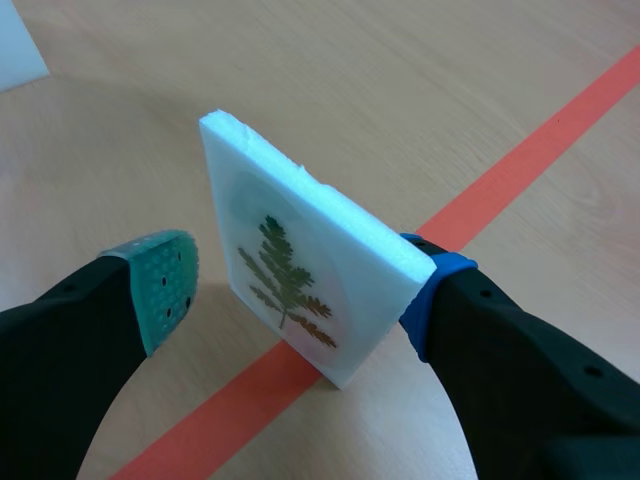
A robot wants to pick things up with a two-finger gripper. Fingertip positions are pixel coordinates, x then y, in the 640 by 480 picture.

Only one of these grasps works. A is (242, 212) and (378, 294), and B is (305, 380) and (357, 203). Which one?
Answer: B

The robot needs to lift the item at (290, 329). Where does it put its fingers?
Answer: [[169, 185], [458, 329]]

